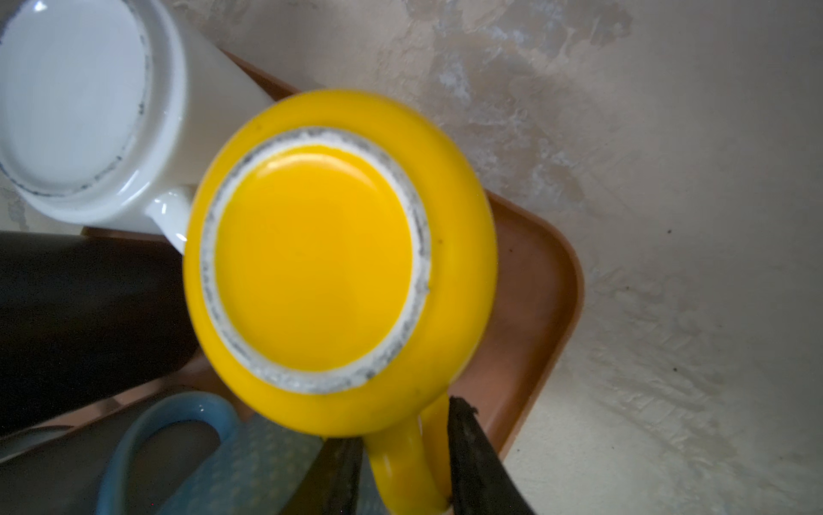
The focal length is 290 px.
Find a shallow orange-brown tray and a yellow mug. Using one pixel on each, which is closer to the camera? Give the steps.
Shallow orange-brown tray: at (538, 301), depth ≈ 14.5 cm
Yellow mug: at (341, 256), depth ≈ 6.0 cm
Depths: 6.0 < 14.5
Closer to the camera: yellow mug
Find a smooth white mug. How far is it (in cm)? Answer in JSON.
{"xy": [127, 99], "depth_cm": 9.1}
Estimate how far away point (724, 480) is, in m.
0.133
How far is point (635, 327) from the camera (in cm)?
14.1
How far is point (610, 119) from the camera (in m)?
0.145
